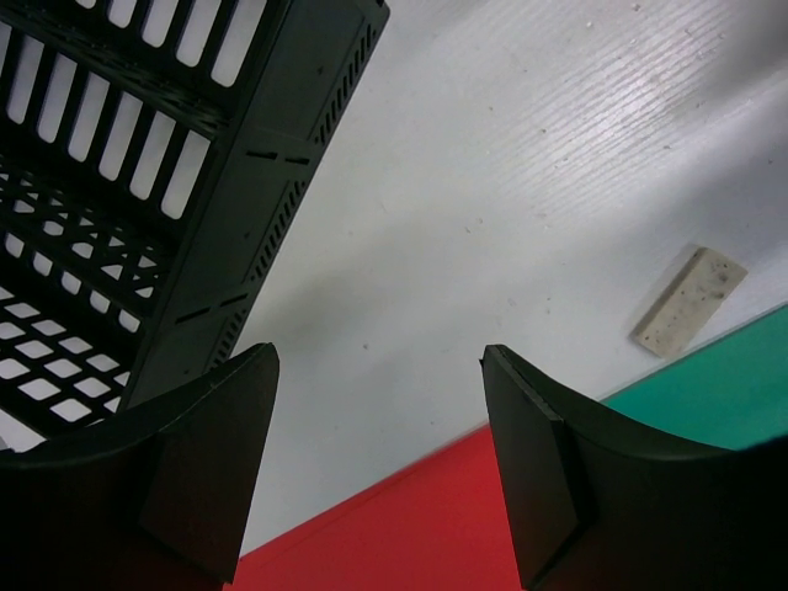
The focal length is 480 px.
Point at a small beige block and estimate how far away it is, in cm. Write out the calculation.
Position in the image: (690, 299)
Opposite edges: (650, 351), (725, 256)
Span in pixels = √((725 − 650)² + (351 − 256)²) = 121 px
Real span ≈ 5.5 cm
Depth = focal length × real span / span in pixels = 480 × 5.5 / 121 = 21.8 cm
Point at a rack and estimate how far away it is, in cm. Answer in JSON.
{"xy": [137, 209], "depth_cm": 28.3}
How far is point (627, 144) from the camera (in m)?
0.225
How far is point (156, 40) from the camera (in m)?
0.263
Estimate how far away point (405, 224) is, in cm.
25.6
